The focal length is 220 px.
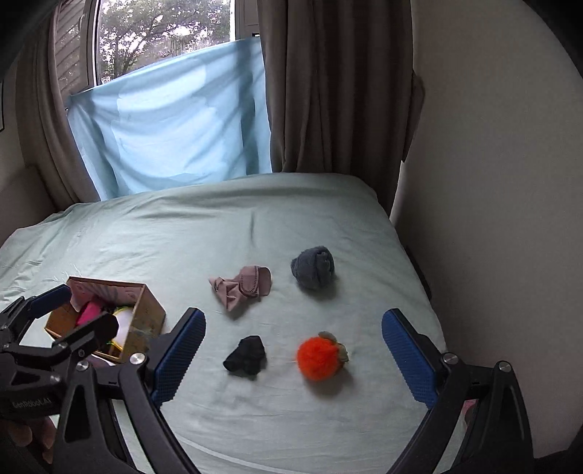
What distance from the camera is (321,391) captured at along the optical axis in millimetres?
292

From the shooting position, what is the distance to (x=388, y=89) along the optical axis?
0.58 meters

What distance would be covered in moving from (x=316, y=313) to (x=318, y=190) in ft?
1.37

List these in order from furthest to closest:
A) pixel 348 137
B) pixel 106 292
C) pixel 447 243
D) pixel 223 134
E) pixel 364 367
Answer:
pixel 223 134 → pixel 348 137 → pixel 447 243 → pixel 106 292 → pixel 364 367

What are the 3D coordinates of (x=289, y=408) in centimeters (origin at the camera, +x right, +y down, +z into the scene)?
(0.0, 24.0, 27.4)

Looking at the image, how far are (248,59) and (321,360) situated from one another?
100.5cm

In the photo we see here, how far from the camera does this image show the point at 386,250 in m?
0.50

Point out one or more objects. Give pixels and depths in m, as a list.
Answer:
- light blue sheet [175, 124]: 0.803 m
- rolled grey-blue sock [314, 267]: 0.406 m
- pale green bed [204, 233]: 0.590 m
- cardboard box [144, 320]: 0.322 m
- fluffy orange ball [319, 357]: 0.274 m
- crumpled pink cloth [242, 286]: 0.419 m

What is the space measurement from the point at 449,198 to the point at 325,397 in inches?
23.15

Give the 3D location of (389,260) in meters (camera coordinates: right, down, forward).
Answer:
(0.227, 0.029, 0.478)

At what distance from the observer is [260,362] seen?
0.33 m

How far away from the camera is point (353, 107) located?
0.65m

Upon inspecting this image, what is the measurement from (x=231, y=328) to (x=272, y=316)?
8.0 centimetres

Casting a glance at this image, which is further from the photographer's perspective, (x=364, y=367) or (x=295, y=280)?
(x=295, y=280)

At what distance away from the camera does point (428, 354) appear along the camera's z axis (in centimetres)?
6.9

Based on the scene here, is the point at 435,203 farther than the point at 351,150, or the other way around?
the point at 351,150

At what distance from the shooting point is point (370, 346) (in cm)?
34.0

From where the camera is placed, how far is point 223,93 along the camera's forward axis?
2.430 ft
